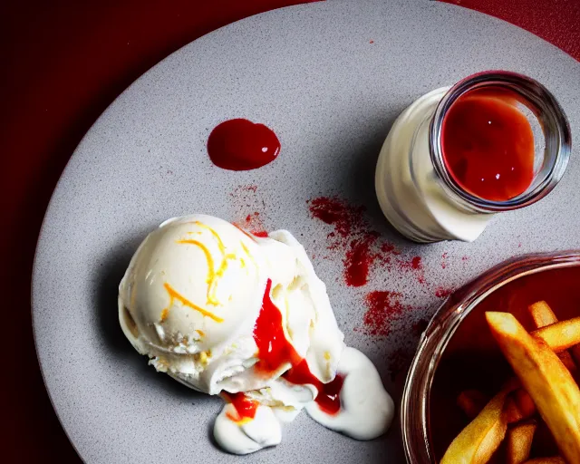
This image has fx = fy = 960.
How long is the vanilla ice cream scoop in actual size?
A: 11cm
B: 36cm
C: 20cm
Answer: A
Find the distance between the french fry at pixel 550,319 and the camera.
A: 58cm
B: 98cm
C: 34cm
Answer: C
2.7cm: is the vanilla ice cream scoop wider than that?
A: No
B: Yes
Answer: B
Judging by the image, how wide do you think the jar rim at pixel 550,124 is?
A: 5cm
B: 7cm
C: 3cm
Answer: A
